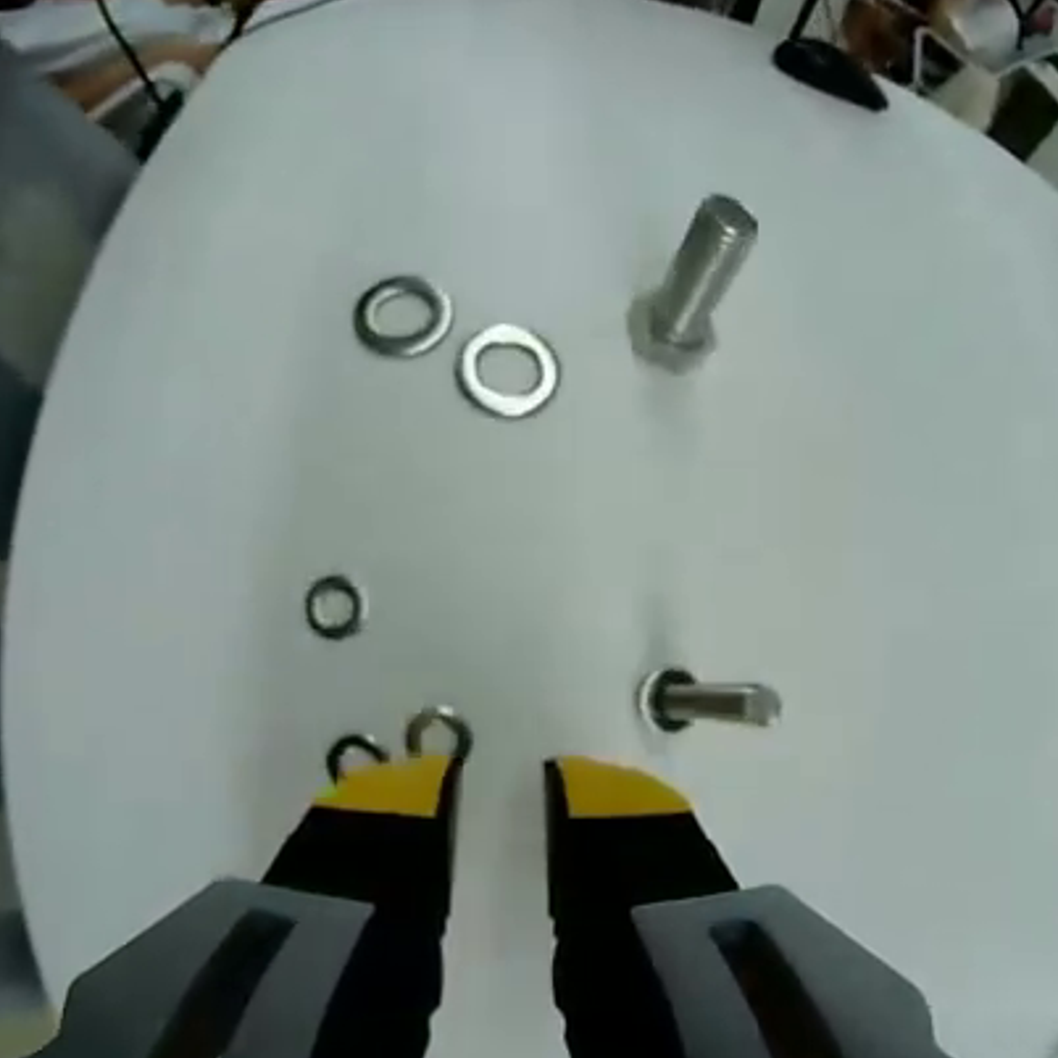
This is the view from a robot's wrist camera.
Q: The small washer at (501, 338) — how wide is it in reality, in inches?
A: Width-wise, the small washer at (501, 338) comes in at 1.3 in.
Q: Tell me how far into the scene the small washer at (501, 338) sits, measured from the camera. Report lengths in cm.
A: Relative to the camera, the small washer at (501, 338) sits at a depth of 18.6 cm.
